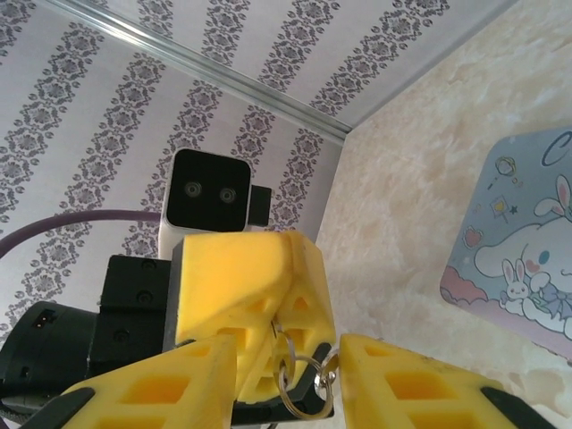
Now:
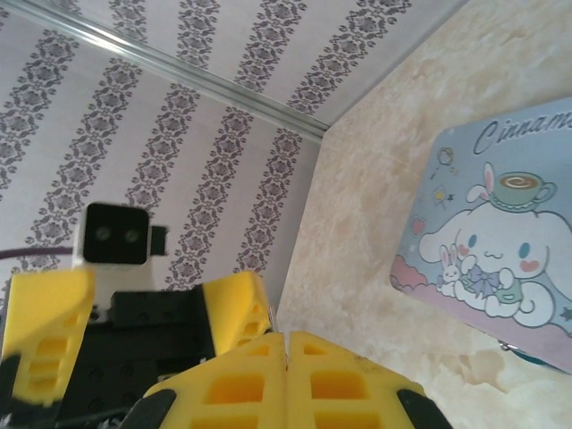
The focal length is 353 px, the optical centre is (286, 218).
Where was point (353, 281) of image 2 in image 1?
[382, 287]
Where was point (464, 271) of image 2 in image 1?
[534, 288]
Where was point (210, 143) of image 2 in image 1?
[231, 141]
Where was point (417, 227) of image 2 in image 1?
[473, 238]
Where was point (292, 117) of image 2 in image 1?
[314, 118]
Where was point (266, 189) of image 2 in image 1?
[286, 189]
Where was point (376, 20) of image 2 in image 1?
[411, 21]
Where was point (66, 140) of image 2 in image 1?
[88, 134]
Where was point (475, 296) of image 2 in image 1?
[551, 316]
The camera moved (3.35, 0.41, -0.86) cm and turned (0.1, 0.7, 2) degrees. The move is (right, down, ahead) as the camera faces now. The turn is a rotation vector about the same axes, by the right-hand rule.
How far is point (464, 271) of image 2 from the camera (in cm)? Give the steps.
In image 1: (534, 288)
Lens distortion: small
With the camera's turn undone = (534, 288) rotated by (-0.1, -0.7, -2) degrees = (530, 279)
Shift in x = 530 - 464 = 66 px
Pixels from centre = 530 - 286 = 244 px
Depth = (focal length × move right - pixels from centre × move ahead) / shift = (353 × 3.35 - 244 × (-0.86)) / 66 = (1182.55 - (-209.84)) / 66 = 1392.39 / 66 = 21.1 cm
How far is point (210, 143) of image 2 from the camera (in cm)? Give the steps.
In image 1: (231, 141)
Lens distortion: small
With the camera's turn undone = (231, 141) rotated by (-0.1, -0.7, -2) degrees = (224, 144)
Shift in x = 224 - 210 = 14 px
Pixels from centre = 224 - 286 = -62 px
Depth = (focal length × move right - pixels from centre × move ahead) / shift = (353 × 3.35 - (-62) × (-0.86)) / 14 = (1182.55 - 53.32) / 14 = 1129.23 / 14 = 80.7 cm
